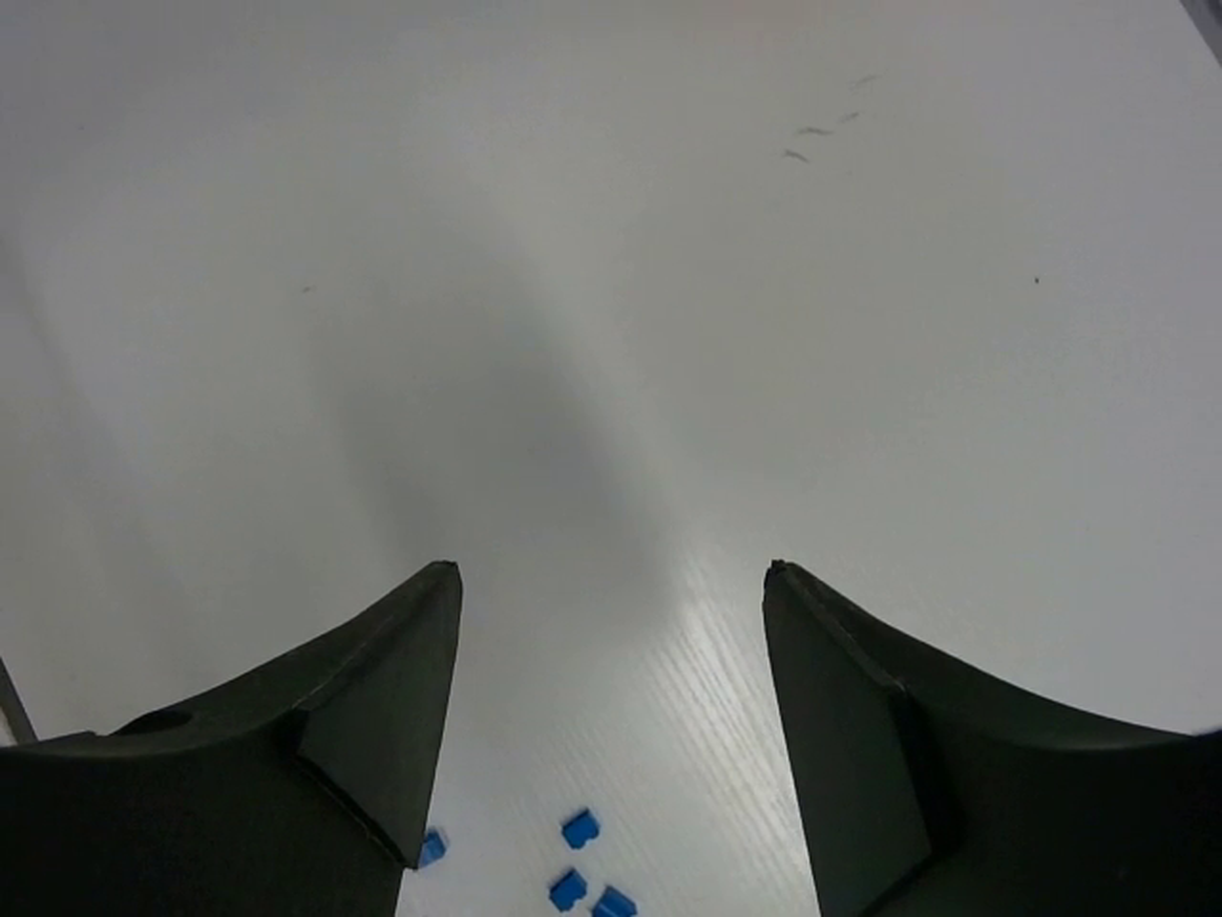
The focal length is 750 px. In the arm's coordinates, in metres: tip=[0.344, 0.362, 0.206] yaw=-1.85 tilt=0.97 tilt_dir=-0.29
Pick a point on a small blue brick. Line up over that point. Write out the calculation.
Small blue brick: at (579, 830)
Going straight down, the gripper lands at: (609, 565)
Gap right in the image ≈ -0.013 m
Gap up in the image ≈ -0.123 m
Image right, in the arm's axes = (cos(yaw), sin(yaw)) = (cos(-1.85), sin(-1.85)) = (-0.276, -0.961)
Image up, in the arm's axes = (-sin(yaw), cos(yaw)) = (0.961, -0.276)
Move = gap right × image right + gap up × image up = -0.013 × (-0.276, -0.961) + (-0.123) × (0.961, -0.276) = (-0.115, 0.046) m
New position = tip + move = (0.344, 0.362) + (-0.115, 0.046) = (0.229, 0.408) m
Length of the move = √((-0.115)² + 0.046²) = 0.124 m
Lined up before moving (within 0.02 m)? 0.124 ≥ 0.02, so no
